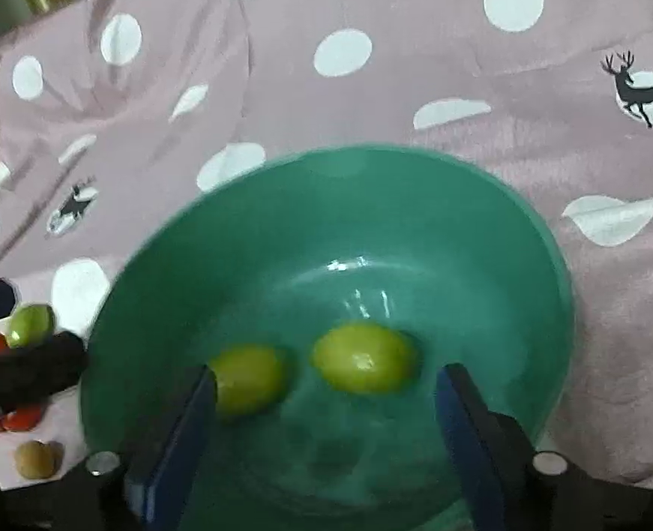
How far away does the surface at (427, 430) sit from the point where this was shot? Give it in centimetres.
20.0 cm
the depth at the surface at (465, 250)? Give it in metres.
0.226 m
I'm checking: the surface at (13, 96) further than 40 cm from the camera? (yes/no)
yes
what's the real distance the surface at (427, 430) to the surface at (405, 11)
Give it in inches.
17.6 in
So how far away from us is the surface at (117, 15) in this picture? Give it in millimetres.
526 mm
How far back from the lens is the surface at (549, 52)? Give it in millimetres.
391 mm
